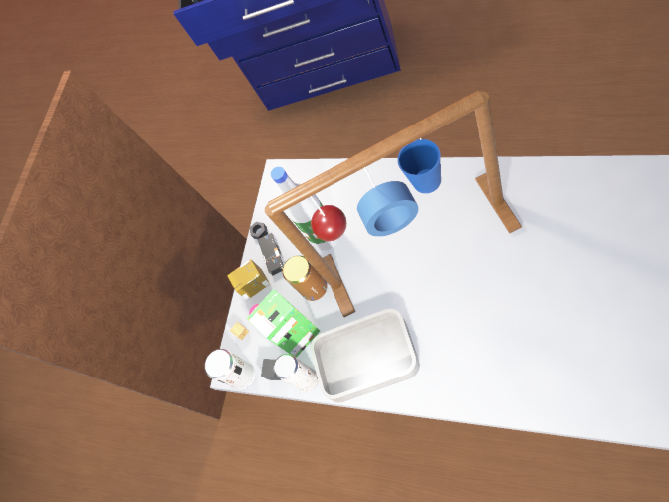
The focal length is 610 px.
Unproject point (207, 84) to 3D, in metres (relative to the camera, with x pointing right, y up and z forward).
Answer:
(-0.578, 0.760, 2.804)

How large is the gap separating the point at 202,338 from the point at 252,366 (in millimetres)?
650

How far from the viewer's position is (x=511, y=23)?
2.415 m

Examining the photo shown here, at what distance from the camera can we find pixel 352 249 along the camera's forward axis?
4.750ft

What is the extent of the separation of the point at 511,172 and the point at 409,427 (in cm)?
90.9

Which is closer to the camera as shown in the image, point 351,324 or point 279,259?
point 351,324

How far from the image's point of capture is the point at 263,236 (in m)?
1.535

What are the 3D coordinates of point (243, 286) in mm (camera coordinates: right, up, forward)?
(-212, -82, 1428)

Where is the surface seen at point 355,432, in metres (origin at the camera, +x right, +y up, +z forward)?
(0.068, -0.581, 1.957)

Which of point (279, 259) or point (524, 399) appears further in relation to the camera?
point (279, 259)

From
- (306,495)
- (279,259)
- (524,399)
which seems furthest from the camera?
(306,495)

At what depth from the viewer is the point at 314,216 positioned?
3.860 ft

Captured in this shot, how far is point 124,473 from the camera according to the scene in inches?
84.68

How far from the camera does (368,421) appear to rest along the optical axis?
1.958 m

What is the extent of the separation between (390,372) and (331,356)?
14.1cm

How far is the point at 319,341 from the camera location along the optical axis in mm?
1348

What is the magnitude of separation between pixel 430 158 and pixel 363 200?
147mm

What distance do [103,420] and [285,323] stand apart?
4.395ft

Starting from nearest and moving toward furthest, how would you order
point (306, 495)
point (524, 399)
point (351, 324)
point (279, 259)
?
point (524, 399) → point (351, 324) → point (279, 259) → point (306, 495)

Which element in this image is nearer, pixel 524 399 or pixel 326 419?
pixel 524 399

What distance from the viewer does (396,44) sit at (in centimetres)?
255.4

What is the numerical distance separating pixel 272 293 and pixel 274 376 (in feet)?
0.649

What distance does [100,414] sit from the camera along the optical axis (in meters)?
2.278
